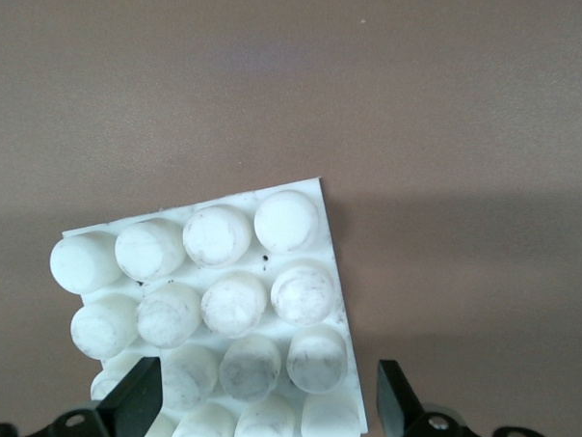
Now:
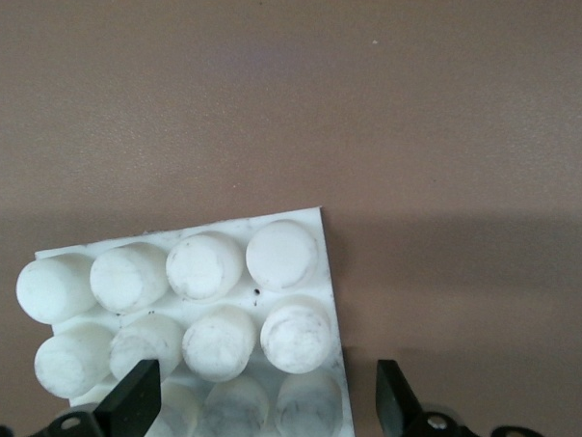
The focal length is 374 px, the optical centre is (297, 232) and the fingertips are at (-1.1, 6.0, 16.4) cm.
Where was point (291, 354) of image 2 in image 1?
[298, 309]
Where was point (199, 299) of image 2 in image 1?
[214, 264]
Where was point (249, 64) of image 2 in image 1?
[247, 48]
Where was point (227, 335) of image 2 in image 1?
[241, 295]
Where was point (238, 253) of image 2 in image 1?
[247, 222]
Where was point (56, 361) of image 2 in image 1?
[90, 326]
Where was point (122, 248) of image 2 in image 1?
[142, 223]
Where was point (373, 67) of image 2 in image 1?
[362, 44]
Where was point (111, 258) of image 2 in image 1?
[133, 231]
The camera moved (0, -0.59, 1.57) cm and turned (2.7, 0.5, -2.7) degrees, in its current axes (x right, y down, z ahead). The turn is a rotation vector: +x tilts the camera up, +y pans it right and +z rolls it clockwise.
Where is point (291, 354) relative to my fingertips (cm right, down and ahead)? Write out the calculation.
In image 1: (298, 309)
Lens distortion: small
Without the rotation = (298, 309) rotated by (-2.7, -0.5, 2.7) degrees = (291, 327)
Parallax in y = 327 - 354 = -27 px
Pixels from centre = 327 - 232 = 95 px
Depth = (focal length * move down - pixels from centre * move ahead) / parallax = (374 * (-0.59) - 95 * 1.57) / (-27) = (-220.66 - 149.15) / (-27) = -369.81 / (-27) = 13.7 cm
Right of the camera = (x - centre x) * depth / focal length = (291 - 297) * 13.7 / 374 = -0.2 cm
Down from the camera = (y - centre y) * depth / focal length = (354 - 232) * 13.7 / 374 = 4.5 cm
Offset = (right, down, depth) - fingertips = (-0.2, 4.5, 13.7) - (-1.1, 6.0, 16.4) = (0.9, -1.5, -2.7) cm
If I closed now, would that point be between the fingertips? maybe
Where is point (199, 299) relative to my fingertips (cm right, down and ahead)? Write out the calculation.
In image 1: (214, 264)
Lens distortion: small
Without the rotation = (214, 264) rotated by (-2.7, -0.5, 2.7) degrees = (208, 278)
Parallax in y = 278 - 299 = -21 px
Pixels from centre = 278 - 232 = 46 px
Depth = (focal length * move down - pixels from centre * move ahead) / parallax = (374 * (-0.59) - 46 * 1.57) / (-21) = (-220.66 - 72.22) / (-21) = -292.88 / (-21) = 13.9 cm
Right of the camera = (x - centre x) * depth / focal length = (199 - 297) * 13.9 / 374 = -3.6 cm
Down from the camera = (y - centre y) * depth / focal length = (299 - 232) * 13.9 / 374 = 2.5 cm
Offset = (right, down, depth) - fingertips = (-3.6, 2.5, 13.9) - (-1.1, 6.0, 16.4) = (-2.5, -3.5, -2.5) cm
If I closed now, would that point be between the fingertips? no
